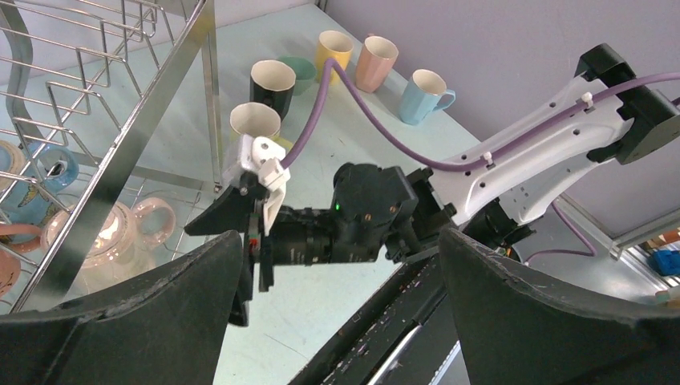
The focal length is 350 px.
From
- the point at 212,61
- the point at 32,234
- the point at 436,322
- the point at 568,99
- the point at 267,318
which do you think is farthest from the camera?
the point at 436,322

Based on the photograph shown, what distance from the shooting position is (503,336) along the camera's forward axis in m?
0.089

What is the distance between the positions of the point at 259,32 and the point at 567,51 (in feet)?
2.318

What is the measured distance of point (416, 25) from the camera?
2.902 feet

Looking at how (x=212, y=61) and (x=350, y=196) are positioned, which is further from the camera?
(x=212, y=61)

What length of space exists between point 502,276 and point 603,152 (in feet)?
1.178

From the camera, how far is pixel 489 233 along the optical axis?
62.7 centimetres

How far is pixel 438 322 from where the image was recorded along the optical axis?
1.898 feet

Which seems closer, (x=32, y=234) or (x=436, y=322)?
(x=32, y=234)

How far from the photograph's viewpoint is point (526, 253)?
2.347 ft

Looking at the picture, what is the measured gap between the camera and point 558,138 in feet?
1.030

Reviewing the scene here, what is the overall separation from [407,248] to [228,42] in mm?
722

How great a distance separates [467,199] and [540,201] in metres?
0.227

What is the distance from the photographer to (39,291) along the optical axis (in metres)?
0.152

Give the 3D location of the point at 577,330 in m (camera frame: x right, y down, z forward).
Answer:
(0.042, 0.024, 0.061)

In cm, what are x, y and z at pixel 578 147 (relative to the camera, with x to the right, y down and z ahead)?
(21.9, -4.2, 31.6)

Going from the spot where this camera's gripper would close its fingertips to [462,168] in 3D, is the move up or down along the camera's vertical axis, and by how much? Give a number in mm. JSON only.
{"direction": "up", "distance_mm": 42}

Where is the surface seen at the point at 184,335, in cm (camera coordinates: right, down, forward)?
(-4.4, 3.9, 9.5)

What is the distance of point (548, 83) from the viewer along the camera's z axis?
74.5 cm

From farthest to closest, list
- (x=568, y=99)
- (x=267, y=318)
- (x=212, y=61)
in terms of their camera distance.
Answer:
(x=267, y=318) > (x=212, y=61) > (x=568, y=99)

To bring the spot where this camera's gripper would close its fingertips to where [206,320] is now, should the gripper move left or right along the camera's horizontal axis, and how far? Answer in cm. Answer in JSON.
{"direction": "left", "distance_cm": 4.2}

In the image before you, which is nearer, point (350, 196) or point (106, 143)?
point (350, 196)

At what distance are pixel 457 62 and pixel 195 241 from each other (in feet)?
2.421

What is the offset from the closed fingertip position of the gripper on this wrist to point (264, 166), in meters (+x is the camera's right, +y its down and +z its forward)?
(-0.057, -0.038, 0.112)

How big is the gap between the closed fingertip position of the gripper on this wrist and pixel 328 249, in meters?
0.188

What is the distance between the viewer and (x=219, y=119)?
0.428 meters

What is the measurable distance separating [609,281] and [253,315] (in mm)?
746
